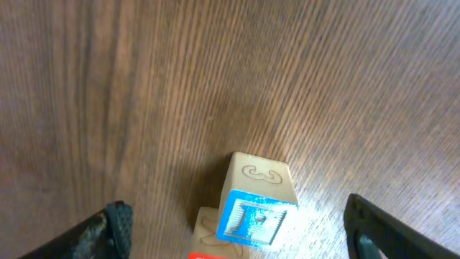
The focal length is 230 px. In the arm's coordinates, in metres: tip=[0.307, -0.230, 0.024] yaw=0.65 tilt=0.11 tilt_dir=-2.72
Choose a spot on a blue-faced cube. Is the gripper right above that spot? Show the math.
Blue-faced cube: at (256, 209)
Spot straight below the gripper: (228, 208)
Gap right in the image ≈ 0.011 m
Gap up in the image ≈ 0.000 m
Image right, in the arm's axes = (cos(yaw), sin(yaw)) = (cos(0.65), sin(0.65)) = (0.796, 0.605)
Image up, in the arm's axes = (-sin(yaw), cos(yaw)) = (-0.605, 0.796)
Move = gap right · image right + gap up · image up = 0.011 · (0.796, 0.605) + 0.000 · (-0.605, 0.796) = (0.009, 0.007) m
New position = tip + move = (0.307, -0.230) + (0.009, 0.007) = (0.316, -0.223) m
Distance to move = √(0.009² + 0.007²) = 0.011 m
Lined up (within 0.02 m)? 0.011 < 0.02, so yes
